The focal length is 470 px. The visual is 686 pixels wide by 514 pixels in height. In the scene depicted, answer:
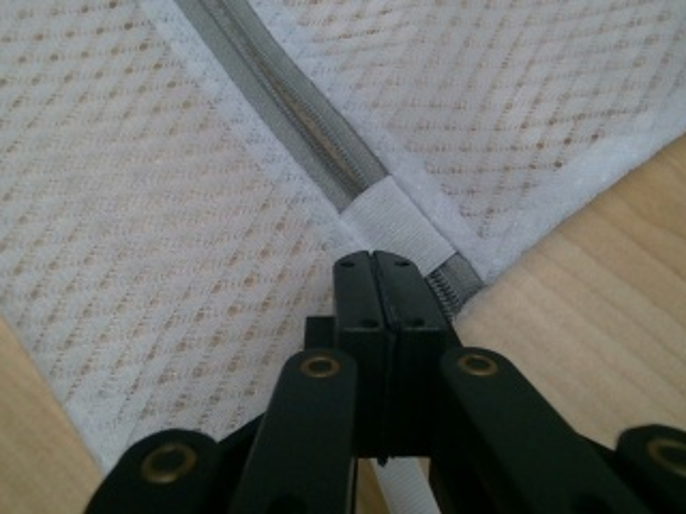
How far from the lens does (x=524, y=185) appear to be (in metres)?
0.130

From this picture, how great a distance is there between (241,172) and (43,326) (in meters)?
0.061

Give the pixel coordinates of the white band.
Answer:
[393,219]

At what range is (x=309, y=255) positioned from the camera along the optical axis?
115mm

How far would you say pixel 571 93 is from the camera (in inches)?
5.48

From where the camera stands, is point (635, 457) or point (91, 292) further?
point (91, 292)

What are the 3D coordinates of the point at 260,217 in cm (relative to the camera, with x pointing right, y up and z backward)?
(-2.2, 1.0, -12.1)

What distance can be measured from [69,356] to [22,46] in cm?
8.5

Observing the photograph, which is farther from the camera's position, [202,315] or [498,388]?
[202,315]

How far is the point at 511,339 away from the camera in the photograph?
11.8cm

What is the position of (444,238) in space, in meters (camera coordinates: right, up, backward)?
(0.027, 0.005, -0.124)

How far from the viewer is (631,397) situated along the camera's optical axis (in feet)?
0.384

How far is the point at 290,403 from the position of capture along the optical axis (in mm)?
62

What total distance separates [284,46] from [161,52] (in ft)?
0.112

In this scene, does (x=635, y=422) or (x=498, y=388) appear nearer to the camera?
(x=498, y=388)

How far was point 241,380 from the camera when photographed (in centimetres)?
11.1

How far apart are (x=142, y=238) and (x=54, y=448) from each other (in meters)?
0.051

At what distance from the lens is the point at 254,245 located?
0.120 metres
